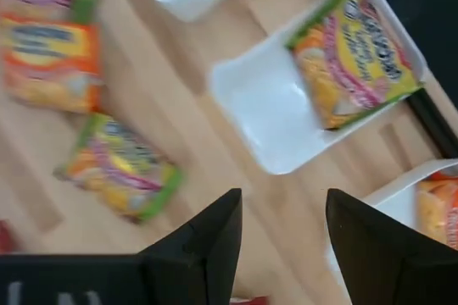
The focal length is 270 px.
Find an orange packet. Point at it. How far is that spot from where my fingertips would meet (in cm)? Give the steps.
Where the fingertips would meet: at (285, 200), depth ≈ 10.9 cm
Orange packet: at (47, 49), depth ≈ 35.3 cm
Forward = object depth − fingertip depth = 35.3 − 10.9 = 24.4 cm
Right of the fingertips ≈ -28.6 cm
Down from the fingertips ≈ -15.6 cm
Straight-line distance = √(forward² + right² + down²) = √(24.4² + (-28.6)² + (-15.6)²) = 40.7 cm
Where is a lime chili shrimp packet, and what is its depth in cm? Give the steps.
Position in the image: (349, 56)
Opposite edges: (305, 78), (391, 37)
Size in pixels = √((391 − 305)² + (78 − 37)²) = 95 px
True size ≈ 9.8 cm
Depth = focal length × true size / size in pixels = 270 × 9.8 / 95 = 27.9 cm
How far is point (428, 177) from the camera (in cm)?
32.5
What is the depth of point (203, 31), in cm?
37.3
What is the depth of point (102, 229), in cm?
40.0
